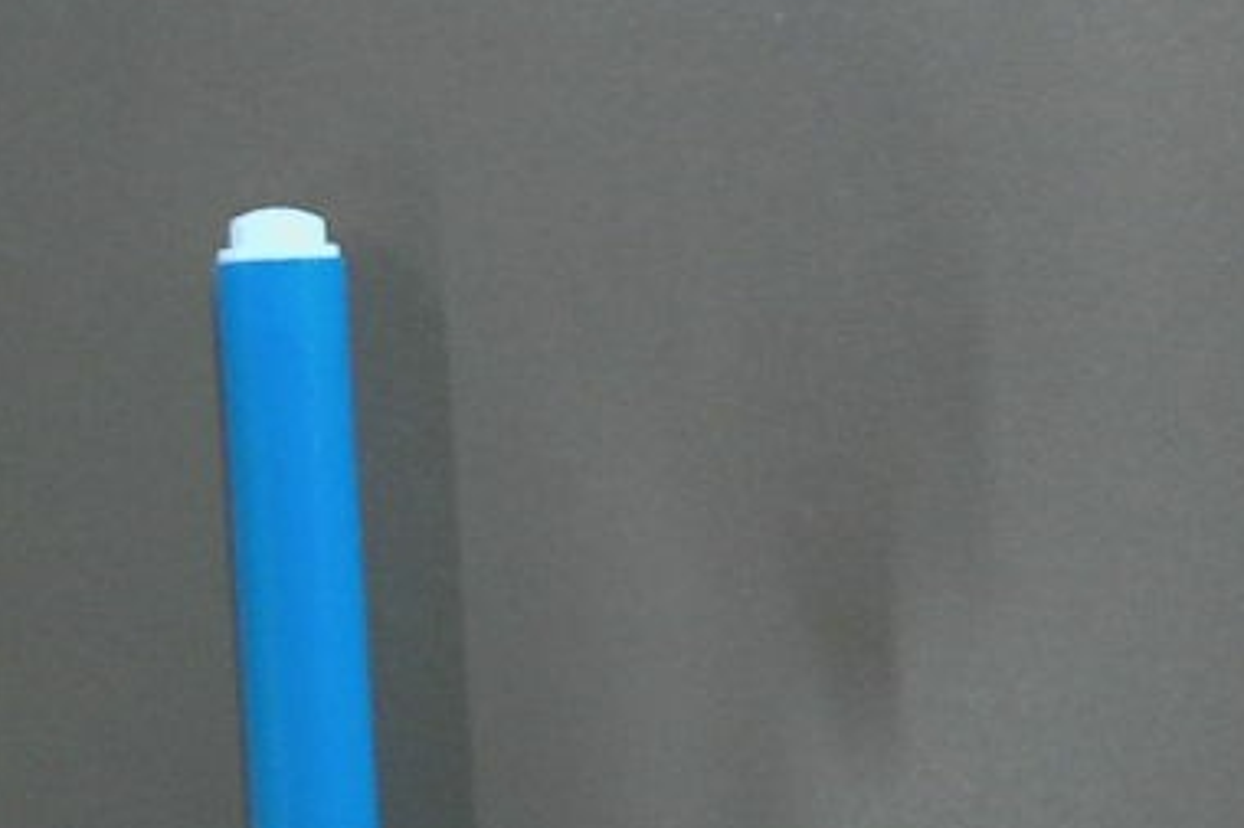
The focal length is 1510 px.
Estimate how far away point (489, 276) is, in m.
0.194
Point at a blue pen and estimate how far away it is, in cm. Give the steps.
Pixel: (276, 273)
Edge pixels: (239, 626), (363, 619)
Size in the image = sqrt((363 - 239)^2 + (626 - 619)^2) = 124 px
Real size: about 1.5 cm
Depth = focal length * real size / size in the image = 1510 * 1.5 / 124 = 18.3 cm
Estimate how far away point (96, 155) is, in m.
0.195
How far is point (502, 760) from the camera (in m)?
0.193
